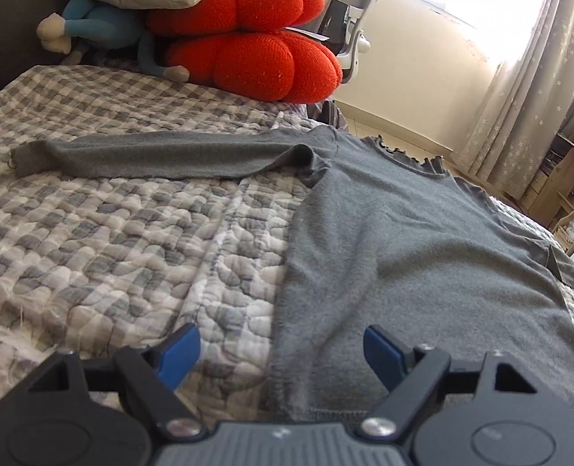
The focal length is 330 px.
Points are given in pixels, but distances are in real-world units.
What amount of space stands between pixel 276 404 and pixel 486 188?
2.510m

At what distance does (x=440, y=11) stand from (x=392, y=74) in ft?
2.060

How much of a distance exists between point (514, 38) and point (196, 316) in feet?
8.442

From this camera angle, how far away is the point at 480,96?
2015mm

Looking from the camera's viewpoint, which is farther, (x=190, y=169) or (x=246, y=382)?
(x=190, y=169)

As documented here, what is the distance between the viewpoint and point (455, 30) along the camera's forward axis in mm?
1810

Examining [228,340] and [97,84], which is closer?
[228,340]

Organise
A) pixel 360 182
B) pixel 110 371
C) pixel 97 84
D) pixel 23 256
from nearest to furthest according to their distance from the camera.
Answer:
pixel 110 371, pixel 23 256, pixel 360 182, pixel 97 84

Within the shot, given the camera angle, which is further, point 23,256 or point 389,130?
point 389,130

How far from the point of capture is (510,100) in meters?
1.754

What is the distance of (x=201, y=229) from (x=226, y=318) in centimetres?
9.2

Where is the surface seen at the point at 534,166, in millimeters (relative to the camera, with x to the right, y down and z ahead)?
(1854, -528, 1962)

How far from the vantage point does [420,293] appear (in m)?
0.234

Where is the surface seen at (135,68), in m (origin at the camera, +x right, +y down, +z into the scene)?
(-0.291, -0.325, 0.544)

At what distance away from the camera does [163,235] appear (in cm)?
22.5

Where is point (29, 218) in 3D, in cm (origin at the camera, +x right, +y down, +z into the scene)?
(-19.8, -1.5, 20.0)

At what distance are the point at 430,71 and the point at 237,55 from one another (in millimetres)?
2059

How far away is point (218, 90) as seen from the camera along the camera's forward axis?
0.521m

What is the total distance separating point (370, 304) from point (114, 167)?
0.802 ft

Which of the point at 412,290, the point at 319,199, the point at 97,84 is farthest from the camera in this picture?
the point at 97,84

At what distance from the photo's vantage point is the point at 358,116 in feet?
7.419

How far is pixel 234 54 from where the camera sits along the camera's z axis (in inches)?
19.54

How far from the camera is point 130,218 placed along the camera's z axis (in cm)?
23.3
